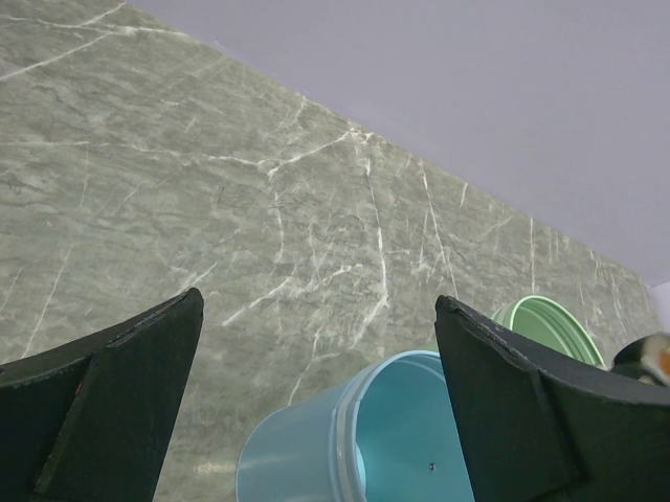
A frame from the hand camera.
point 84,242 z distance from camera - 12.2 inches
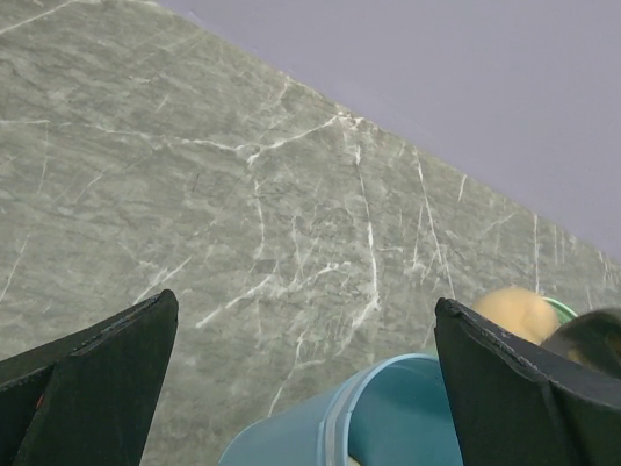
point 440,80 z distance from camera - 21.5 inches
